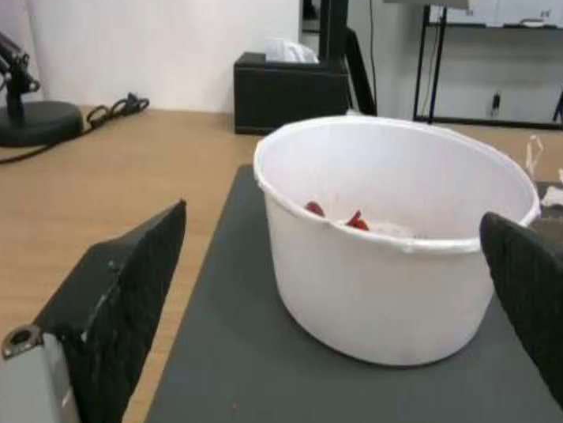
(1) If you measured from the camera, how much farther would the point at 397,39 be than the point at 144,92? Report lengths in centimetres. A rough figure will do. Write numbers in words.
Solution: two hundred one centimetres
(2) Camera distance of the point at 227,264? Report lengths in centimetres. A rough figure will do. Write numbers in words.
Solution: thirty-nine centimetres
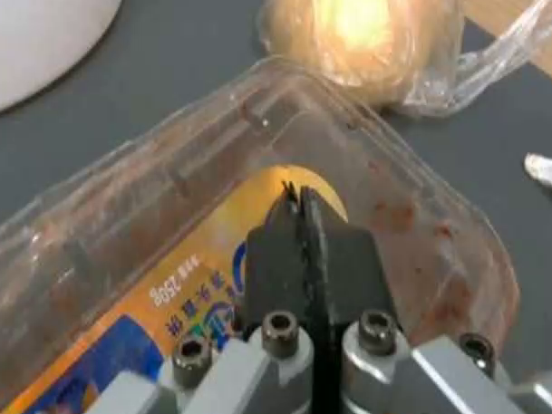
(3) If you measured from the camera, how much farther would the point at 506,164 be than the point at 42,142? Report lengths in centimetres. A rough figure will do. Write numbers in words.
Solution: four centimetres
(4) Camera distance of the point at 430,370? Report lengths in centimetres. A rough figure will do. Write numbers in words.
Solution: eight centimetres
